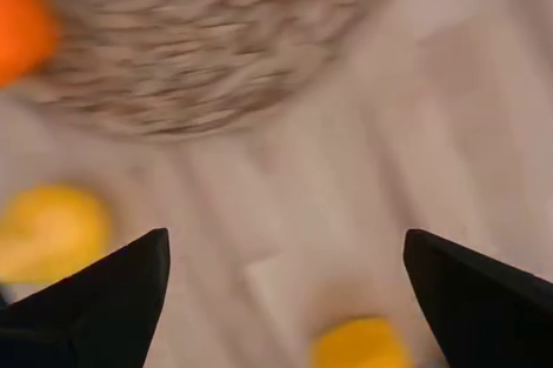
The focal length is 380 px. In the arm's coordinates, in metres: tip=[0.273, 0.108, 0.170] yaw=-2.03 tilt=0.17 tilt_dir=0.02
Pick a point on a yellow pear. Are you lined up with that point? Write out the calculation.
Yellow pear: pixel (50, 234)
Spot straight below the gripper: (291, 150)
Gap right in the image ≈ -0.153 m
Gap up in the image ≈ -0.048 m
Image right, in the arm's axes = (cos(yaw), sin(yaw)) = (cos(-2.03), sin(-2.03)) = (-0.443, -0.896)
Image up, in the arm's axes = (-sin(yaw), cos(yaw)) = (0.896, -0.443)
Move = gap right × image right + gap up × image up = -0.153 × (-0.443, -0.896) + (-0.048) × (0.896, -0.443) = (0.025, 0.158) m
New position = tip + move = (0.273, 0.108) + (0.025, 0.158) = (0.298, 0.266) m
Length of the move = √(0.025² + 0.158²) = 0.160 m
Lined up (within 0.02 m)? 0.160 ≥ 0.02, so no
